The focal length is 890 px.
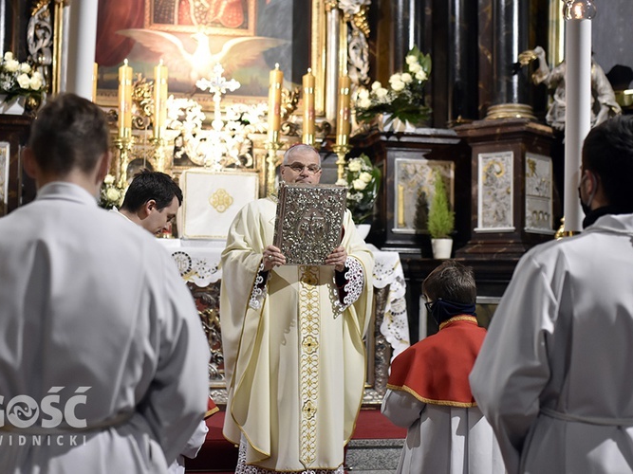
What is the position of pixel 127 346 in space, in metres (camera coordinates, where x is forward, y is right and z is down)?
(1.98, -0.42, 0.24)

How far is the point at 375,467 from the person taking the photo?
220 inches

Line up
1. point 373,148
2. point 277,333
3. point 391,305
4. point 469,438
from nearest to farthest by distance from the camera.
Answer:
point 469,438
point 277,333
point 391,305
point 373,148

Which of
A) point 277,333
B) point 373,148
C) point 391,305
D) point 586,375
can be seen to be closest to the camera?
point 586,375

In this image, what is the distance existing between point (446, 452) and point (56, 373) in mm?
1828

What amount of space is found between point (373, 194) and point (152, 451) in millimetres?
5631

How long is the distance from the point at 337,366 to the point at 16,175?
4.04 metres

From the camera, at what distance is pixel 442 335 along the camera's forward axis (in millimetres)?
3443

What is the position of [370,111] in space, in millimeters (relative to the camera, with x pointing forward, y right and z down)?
(7840, 477, -1109)

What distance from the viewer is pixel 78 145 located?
2.03 m

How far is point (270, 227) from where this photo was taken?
4880mm

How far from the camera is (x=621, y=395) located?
7.64ft

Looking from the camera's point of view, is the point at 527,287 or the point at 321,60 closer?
the point at 527,287

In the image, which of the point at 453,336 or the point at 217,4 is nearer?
the point at 453,336

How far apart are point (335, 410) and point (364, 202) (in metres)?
3.16

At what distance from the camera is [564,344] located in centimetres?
234

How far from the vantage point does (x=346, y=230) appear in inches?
196

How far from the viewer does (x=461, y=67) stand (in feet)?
27.3

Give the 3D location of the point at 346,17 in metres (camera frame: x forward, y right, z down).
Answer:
(8.31, 0.28, -2.05)

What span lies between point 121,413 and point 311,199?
2539 mm

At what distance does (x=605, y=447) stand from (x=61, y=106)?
160cm

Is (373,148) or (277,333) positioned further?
(373,148)

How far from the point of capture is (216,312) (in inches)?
267
